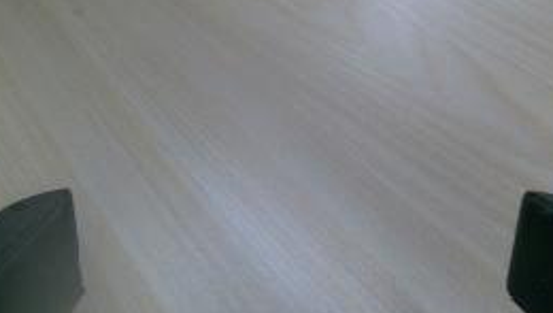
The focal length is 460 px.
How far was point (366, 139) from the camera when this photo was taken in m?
0.169

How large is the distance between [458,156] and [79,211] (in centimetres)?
13.2

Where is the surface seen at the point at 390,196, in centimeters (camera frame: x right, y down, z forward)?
(3.7, 1.3, 15.4)

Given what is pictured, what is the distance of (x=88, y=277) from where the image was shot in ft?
0.461

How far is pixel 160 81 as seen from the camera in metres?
0.193

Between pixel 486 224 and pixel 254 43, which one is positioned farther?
pixel 254 43

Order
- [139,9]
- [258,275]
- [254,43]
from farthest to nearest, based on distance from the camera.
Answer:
1. [139,9]
2. [254,43]
3. [258,275]

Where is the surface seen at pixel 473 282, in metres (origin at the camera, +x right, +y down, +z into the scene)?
(0.057, 0.037, 0.136)

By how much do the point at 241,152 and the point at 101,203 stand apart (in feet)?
0.172

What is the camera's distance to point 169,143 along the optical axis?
0.172m

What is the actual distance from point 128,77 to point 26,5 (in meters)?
0.087

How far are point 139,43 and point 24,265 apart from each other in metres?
0.157

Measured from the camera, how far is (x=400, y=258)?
0.141 m

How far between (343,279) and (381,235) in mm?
20

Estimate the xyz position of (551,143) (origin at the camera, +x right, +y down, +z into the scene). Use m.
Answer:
(0.095, -0.004, 0.165)

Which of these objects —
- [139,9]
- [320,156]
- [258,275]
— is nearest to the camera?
[258,275]

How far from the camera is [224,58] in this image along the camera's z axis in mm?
199

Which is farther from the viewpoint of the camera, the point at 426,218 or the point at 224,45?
the point at 224,45

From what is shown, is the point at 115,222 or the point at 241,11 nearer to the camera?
the point at 115,222

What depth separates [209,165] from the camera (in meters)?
0.165

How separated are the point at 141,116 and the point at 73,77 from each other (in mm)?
42

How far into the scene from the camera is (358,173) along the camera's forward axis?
0.526ft

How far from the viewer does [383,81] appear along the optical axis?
18.6 cm
